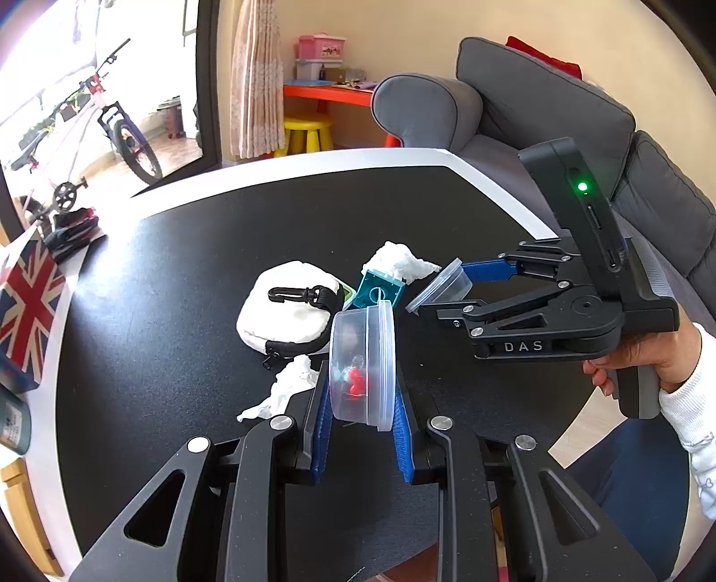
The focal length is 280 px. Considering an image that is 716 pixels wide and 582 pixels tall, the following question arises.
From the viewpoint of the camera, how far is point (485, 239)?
330 mm

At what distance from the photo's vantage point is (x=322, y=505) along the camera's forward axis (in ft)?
0.45

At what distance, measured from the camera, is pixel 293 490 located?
0.14 meters

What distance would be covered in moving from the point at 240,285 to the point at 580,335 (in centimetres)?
25.3

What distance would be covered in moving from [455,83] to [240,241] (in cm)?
77.1

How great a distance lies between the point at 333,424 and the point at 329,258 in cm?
16.0

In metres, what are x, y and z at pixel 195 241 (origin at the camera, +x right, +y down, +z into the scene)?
(-0.188, -0.071, 0.266)

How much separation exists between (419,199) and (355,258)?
166mm

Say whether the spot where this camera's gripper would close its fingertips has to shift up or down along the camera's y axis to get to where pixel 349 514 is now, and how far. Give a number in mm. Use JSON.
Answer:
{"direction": "down", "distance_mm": 95}

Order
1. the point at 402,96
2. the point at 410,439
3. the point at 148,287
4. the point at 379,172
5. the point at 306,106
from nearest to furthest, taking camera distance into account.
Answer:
the point at 410,439, the point at 148,287, the point at 379,172, the point at 402,96, the point at 306,106

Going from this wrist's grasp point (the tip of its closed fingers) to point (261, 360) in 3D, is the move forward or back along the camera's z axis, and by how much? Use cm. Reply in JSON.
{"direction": "forward", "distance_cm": 6.3}

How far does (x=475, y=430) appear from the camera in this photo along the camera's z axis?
0.18 metres

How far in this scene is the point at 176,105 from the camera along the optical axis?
1353 mm

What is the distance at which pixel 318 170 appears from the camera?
1.297 feet

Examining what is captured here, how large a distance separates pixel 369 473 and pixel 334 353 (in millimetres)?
104

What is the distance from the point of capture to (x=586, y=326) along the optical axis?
3.66 inches

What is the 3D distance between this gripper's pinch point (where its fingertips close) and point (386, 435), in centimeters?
6.9

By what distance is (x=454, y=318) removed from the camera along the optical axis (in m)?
0.17

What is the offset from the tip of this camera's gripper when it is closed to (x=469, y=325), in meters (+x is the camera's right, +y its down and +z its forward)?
(0.064, -0.022, 0.022)

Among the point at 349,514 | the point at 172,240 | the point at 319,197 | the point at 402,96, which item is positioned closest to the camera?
the point at 349,514

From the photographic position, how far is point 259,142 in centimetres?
107.9

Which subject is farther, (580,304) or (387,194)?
(387,194)

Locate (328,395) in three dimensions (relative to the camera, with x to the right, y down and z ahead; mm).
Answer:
(-12, 34, 98)

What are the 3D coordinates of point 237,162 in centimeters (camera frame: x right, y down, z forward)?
(-63.6, -72.5, 117.7)

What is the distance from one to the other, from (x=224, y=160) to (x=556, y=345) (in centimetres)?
159.2

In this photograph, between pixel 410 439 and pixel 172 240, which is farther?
pixel 172 240

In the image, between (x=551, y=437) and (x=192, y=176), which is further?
(x=192, y=176)
